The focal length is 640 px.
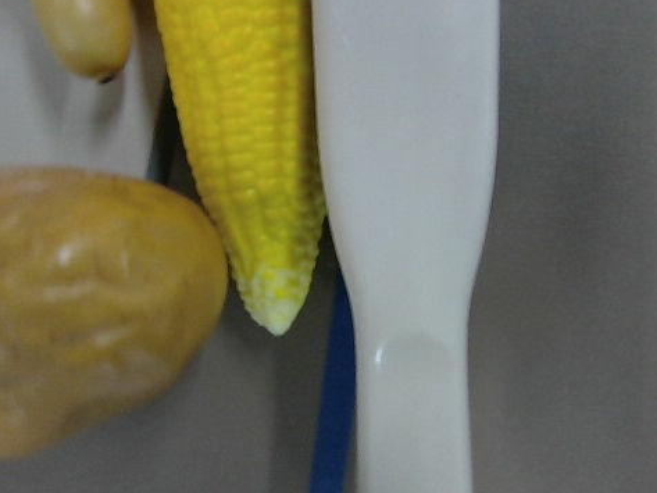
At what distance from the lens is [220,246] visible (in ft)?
0.502

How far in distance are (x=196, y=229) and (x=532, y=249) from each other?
0.096m

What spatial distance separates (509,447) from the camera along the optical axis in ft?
0.622

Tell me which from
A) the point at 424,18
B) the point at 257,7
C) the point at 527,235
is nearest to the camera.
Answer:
the point at 424,18

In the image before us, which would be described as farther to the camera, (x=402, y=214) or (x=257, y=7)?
(x=257, y=7)

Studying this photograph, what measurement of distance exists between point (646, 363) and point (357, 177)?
119 mm

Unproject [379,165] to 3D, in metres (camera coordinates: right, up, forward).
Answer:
(0.009, 0.015, 0.117)

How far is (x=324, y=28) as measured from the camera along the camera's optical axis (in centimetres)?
11.8

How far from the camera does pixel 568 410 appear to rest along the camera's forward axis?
18.7 centimetres

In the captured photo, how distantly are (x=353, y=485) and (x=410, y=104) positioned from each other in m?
0.126

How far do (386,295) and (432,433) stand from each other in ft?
0.088

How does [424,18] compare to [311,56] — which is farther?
[311,56]

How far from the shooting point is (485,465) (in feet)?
0.625

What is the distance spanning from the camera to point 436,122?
0.378ft

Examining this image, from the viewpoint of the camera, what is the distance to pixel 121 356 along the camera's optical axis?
13.8 cm

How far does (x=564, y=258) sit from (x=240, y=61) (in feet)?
0.351

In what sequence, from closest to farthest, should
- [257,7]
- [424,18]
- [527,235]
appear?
[424,18]
[257,7]
[527,235]

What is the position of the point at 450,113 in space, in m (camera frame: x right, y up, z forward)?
(0.022, 0.024, 0.115)

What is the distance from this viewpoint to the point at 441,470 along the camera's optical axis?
119 mm

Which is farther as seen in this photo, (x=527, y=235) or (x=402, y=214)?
(x=527, y=235)

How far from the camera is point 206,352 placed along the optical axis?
19.3cm

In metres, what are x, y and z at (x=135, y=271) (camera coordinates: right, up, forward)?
(-0.040, -0.005, 0.135)

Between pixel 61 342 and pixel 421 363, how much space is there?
7.3cm
